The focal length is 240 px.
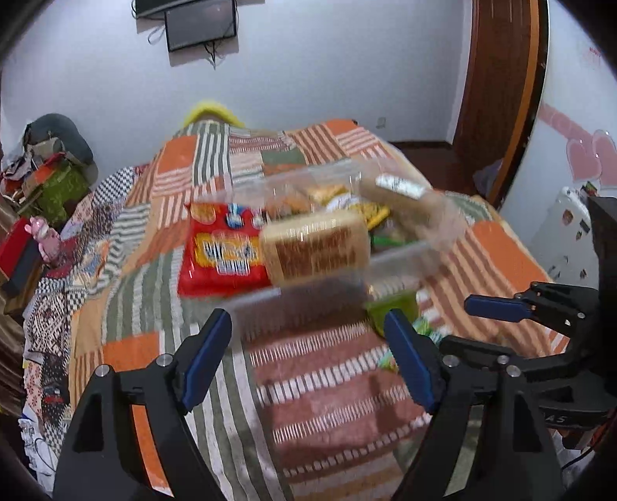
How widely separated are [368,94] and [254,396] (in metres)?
1.824

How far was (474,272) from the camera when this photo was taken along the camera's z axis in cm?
24.4

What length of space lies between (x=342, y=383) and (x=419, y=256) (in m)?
0.129

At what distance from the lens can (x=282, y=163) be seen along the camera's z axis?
55.9 centimetres

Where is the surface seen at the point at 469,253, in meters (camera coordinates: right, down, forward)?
(0.208, 0.004, 0.260)

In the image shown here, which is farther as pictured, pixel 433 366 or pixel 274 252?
pixel 274 252

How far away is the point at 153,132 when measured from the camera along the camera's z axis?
1127mm

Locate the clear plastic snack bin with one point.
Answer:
[401,258]

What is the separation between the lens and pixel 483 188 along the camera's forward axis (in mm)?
1333

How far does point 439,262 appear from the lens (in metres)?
0.229

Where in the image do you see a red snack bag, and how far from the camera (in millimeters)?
(220,250), 184 millimeters

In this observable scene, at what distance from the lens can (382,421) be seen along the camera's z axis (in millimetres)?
149

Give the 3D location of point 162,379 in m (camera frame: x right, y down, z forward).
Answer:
(-0.048, 0.043, 0.060)

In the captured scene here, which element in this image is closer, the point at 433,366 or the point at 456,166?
the point at 433,366

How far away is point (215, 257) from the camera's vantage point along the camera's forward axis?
176mm

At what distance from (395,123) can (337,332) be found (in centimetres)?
195.2

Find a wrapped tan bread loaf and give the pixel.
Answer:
[316, 246]

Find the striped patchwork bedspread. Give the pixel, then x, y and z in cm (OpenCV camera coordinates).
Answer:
(327, 386), at (1.6, 11.4, 17.7)

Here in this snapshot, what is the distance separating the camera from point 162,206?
19.09 inches

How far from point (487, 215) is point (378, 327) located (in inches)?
10.87

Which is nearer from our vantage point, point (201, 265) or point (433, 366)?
point (433, 366)
